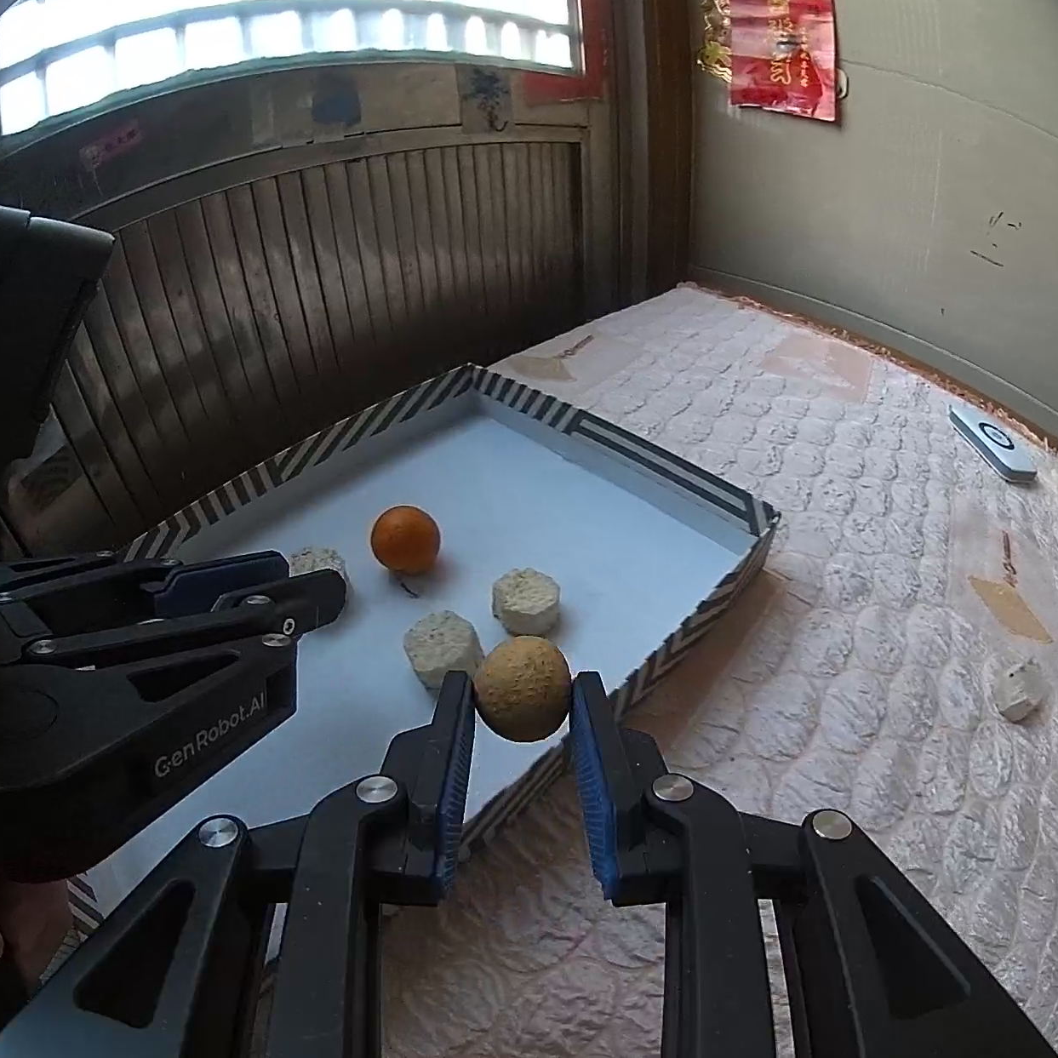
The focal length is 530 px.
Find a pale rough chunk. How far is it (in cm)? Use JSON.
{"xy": [523, 595], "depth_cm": 21.8}
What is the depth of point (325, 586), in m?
0.168
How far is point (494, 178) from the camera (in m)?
0.456
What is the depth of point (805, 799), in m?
0.160
